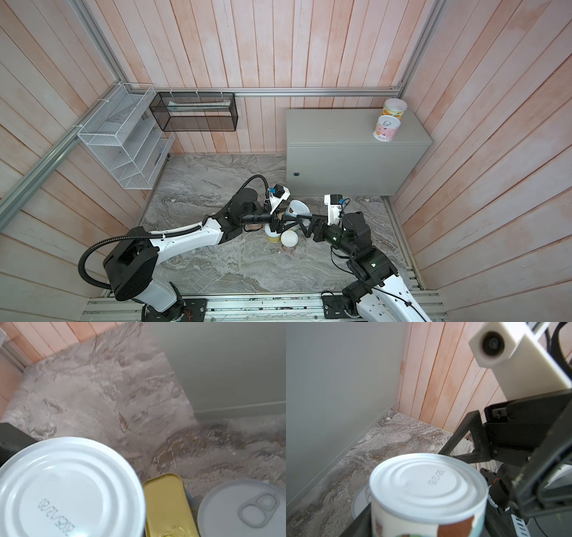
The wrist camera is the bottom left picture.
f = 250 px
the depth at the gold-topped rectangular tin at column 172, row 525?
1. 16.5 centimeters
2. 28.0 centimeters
2.
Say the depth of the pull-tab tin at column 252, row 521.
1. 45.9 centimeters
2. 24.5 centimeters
2.
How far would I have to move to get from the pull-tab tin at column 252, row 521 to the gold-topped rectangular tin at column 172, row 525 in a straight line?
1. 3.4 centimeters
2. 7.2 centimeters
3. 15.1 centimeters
2.
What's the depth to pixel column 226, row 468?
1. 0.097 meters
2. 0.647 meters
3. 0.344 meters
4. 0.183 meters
3.
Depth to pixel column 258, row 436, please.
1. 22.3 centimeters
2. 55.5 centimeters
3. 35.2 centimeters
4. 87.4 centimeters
3.
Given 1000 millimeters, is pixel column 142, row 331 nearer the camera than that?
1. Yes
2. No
1.
